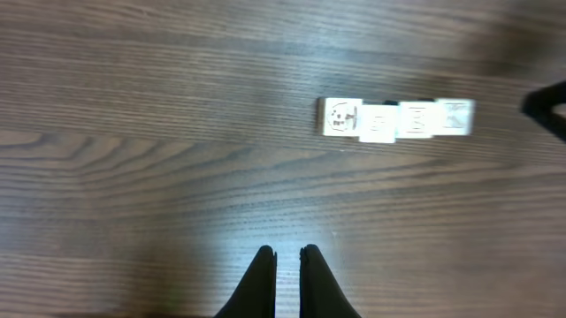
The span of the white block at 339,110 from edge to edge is 1.2 inches.
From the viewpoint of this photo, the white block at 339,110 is 8.9 inches away.
